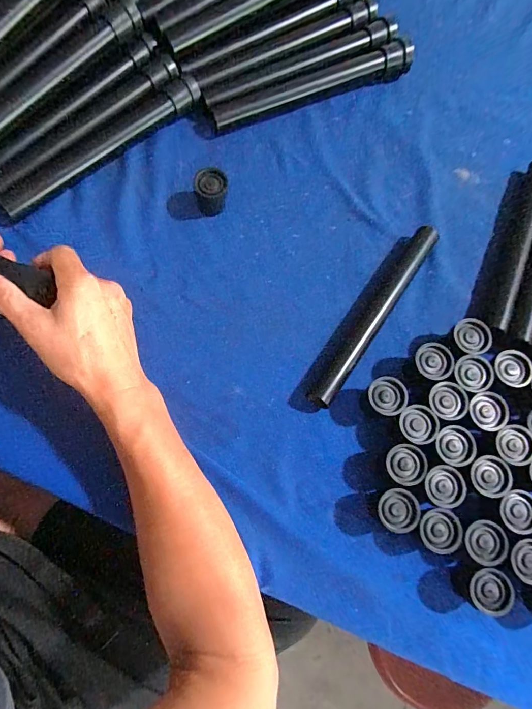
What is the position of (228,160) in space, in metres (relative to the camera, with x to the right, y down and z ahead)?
(-0.043, -0.213, 0.450)

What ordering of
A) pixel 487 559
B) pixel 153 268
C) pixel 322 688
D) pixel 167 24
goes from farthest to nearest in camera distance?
pixel 322 688
pixel 167 24
pixel 153 268
pixel 487 559

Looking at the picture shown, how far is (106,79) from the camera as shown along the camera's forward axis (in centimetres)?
43.9

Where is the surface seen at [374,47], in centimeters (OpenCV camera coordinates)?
(12.2, -35.1, 49.2)

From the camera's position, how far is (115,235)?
1.352ft

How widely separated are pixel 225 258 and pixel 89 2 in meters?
0.295

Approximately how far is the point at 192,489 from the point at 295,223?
30.5cm

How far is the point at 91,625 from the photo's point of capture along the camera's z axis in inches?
14.23

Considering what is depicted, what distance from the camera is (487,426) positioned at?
35.2 cm

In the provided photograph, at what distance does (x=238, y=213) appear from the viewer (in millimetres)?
431

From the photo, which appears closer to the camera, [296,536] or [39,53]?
[296,536]

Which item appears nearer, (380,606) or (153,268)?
(380,606)

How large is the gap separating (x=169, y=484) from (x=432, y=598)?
0.251m

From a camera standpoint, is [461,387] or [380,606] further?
[461,387]

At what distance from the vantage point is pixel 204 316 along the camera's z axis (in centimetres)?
39.9

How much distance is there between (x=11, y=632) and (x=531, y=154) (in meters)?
0.759

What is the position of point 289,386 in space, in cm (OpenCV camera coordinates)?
(2.2, 3.3, 37.8)

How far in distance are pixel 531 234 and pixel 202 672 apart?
1.638 feet

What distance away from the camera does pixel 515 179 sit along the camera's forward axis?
0.476m

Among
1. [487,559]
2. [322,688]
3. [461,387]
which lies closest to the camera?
[487,559]

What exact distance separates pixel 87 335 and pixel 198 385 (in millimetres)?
120

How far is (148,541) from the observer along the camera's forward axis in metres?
0.267

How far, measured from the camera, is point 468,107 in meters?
0.509
